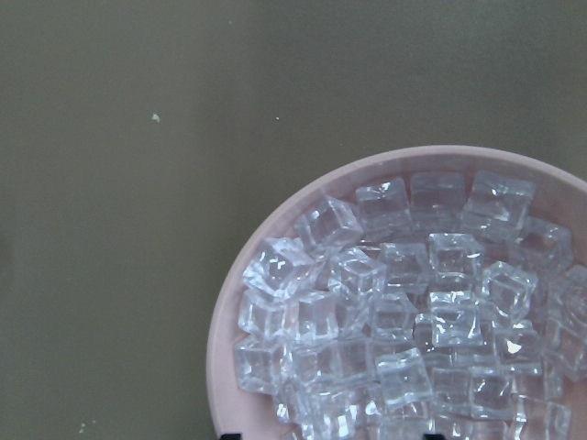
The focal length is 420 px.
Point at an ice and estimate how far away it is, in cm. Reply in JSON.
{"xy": [496, 206], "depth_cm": 19.1}
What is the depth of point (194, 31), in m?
0.280
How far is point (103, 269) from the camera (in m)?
0.310
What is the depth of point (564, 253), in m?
0.201
